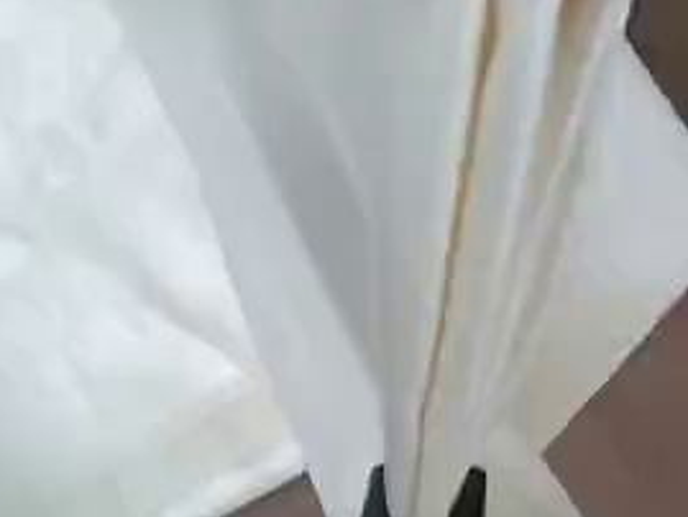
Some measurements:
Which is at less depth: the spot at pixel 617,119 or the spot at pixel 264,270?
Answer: the spot at pixel 264,270
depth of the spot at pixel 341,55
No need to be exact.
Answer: 15 cm
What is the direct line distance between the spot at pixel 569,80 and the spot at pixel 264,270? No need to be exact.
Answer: 11 cm
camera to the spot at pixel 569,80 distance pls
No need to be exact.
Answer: 14 cm
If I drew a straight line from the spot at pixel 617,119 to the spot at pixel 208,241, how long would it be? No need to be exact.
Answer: 16 cm
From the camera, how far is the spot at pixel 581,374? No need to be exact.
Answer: 40 cm
